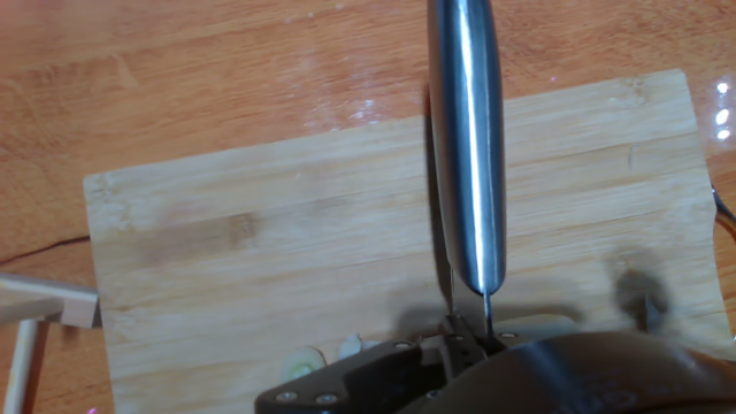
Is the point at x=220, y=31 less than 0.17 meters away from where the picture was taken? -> no
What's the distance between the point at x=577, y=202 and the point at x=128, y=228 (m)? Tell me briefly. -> 0.244 meters or so.
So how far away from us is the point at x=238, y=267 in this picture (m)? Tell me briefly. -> Around 0.281 meters.
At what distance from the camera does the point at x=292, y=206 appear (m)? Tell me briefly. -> About 0.283 meters.
